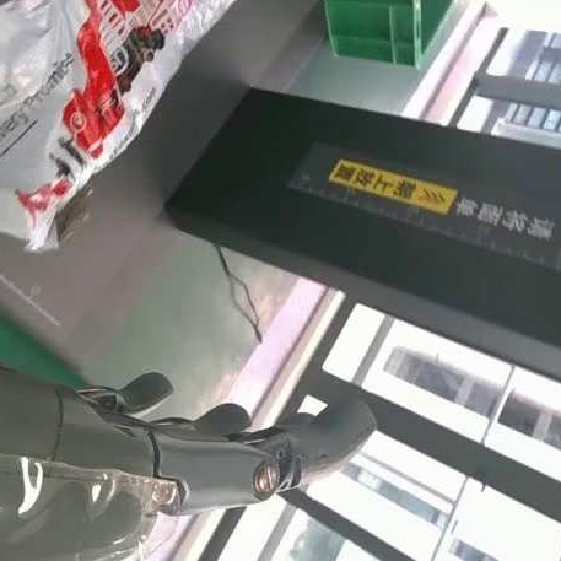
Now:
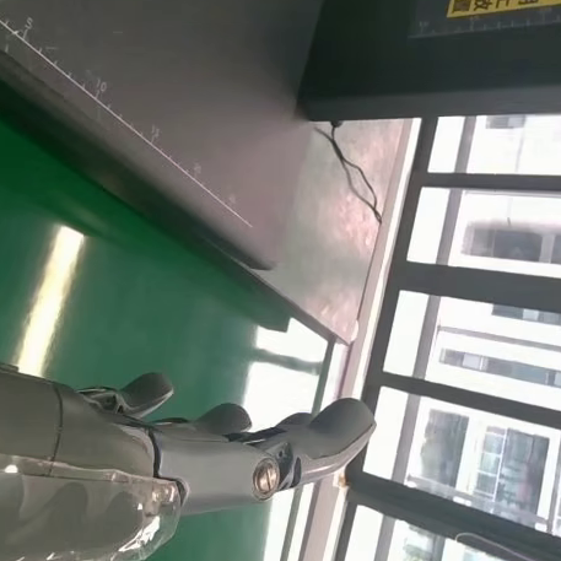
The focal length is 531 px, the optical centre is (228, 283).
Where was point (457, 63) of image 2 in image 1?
[320, 228]
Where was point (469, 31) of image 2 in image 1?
[342, 201]
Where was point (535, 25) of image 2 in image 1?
[400, 220]
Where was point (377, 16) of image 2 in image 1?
[269, 152]
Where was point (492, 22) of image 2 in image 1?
[365, 201]
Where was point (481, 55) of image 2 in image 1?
[344, 230]
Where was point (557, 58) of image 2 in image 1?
[408, 262]
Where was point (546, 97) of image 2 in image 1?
[390, 296]
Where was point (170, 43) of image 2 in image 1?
out of view
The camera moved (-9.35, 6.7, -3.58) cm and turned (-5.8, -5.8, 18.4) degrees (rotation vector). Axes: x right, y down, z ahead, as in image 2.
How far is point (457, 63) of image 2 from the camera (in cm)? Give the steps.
Same point in image 1: (320, 228)
Lens distortion: small
With the camera's turn undone = (320, 228) rotated by (5.8, 5.8, -18.4) degrees = (346, 136)
Parallax in x = 346 - 457 = -111 px
Pixels from centre = 346 - 228 = 118 px
Depth = (focal length * move right - pixels from centre * move ahead) / parallax = (531 * (-9.35) - 118 * (-3.58)) / (-111) = (-4964.85 - (-422.44)) / (-111) = -4542.41 / (-111) = 40.9 cm
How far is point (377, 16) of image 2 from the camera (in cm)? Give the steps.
Same point in image 1: (269, 152)
Lens distortion: small
With the camera's turn undone = (269, 152) rotated by (5.8, 5.8, -18.4) degrees = (271, 77)
Parallax in x = 271 - 377 = -106 px
Pixels from centre = 271 - 228 = 43 px
Depth = (focal length * move right - pixels from centre * move ahead) / parallax = (531 * (-9.35) - 43 * (-3.58)) / (-106) = (-4964.85 - (-153.94)) / (-106) = -4810.91 / (-106) = 45.4 cm
